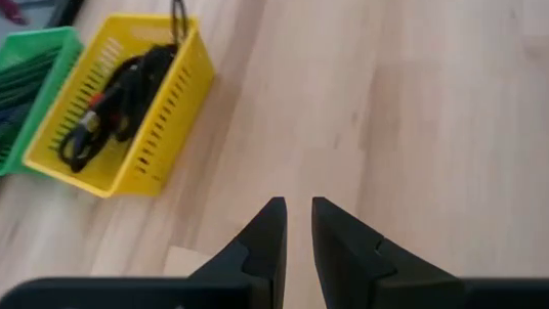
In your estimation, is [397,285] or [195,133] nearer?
[397,285]

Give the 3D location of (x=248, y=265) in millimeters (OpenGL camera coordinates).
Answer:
(-5, -21, -63)

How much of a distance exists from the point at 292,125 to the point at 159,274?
0.153 metres

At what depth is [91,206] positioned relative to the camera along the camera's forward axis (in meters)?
0.298

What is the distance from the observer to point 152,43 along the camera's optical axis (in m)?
0.306

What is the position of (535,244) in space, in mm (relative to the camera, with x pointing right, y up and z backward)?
(143, -49, -181)

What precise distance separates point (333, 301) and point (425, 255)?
0.138 m

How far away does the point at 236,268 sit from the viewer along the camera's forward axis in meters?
0.062

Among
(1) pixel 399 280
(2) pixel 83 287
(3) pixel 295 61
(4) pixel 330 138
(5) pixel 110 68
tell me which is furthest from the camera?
(5) pixel 110 68

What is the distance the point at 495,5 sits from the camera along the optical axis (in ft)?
0.792

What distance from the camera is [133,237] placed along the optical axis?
269mm

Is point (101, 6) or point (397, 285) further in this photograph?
point (101, 6)

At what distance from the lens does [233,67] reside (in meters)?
0.304

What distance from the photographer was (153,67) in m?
0.270

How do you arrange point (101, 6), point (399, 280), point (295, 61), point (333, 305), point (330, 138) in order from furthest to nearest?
point (101, 6)
point (295, 61)
point (330, 138)
point (333, 305)
point (399, 280)

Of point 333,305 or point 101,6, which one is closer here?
point 333,305

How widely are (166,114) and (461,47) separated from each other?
0.726 ft

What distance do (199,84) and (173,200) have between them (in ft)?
0.328

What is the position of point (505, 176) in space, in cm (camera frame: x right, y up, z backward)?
(13.8, -1.3, -19.8)

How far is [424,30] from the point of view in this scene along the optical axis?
25.3 cm

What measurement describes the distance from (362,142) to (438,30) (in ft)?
0.347

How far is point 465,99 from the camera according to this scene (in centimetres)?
22.3

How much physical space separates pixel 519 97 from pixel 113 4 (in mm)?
437
